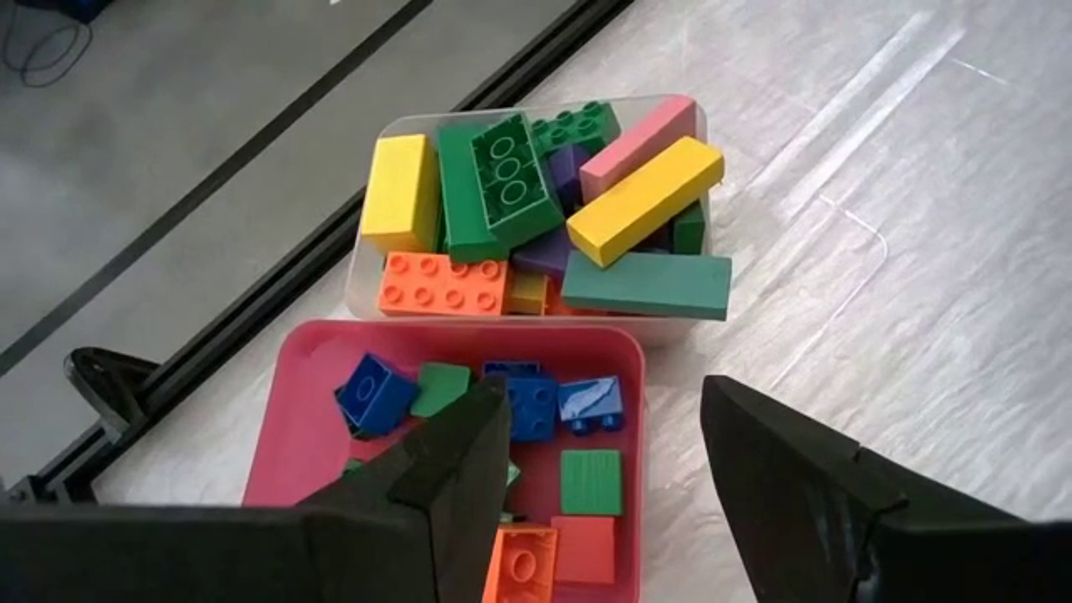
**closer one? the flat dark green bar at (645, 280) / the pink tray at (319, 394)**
flat dark green bar

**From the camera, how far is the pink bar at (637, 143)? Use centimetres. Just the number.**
26

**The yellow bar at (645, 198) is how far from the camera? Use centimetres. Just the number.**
24

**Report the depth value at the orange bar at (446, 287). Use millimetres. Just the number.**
274

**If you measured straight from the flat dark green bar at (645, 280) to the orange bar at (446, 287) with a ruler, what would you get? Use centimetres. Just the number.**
10

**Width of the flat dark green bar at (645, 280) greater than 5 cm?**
no

